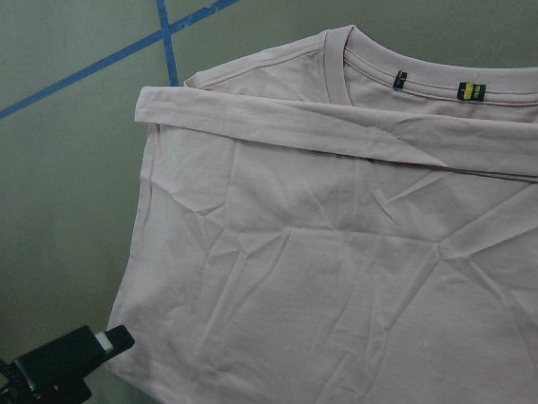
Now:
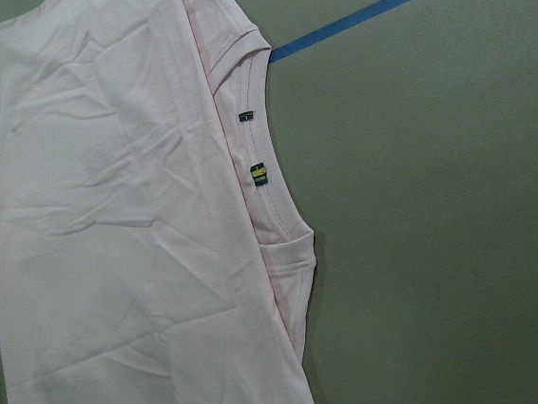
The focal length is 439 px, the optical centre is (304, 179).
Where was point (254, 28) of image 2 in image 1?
out of view
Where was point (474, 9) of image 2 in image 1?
out of view
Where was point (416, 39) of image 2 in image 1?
out of view
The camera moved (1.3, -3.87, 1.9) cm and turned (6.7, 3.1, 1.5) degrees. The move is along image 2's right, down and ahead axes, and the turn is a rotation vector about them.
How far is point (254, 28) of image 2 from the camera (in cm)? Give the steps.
Match in image 1: out of view, so can't triangulate
Depth by eye ~ 36.2 cm
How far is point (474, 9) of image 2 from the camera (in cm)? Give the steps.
Match in image 1: out of view, so can't triangulate
Depth by eye ~ 29.7 cm
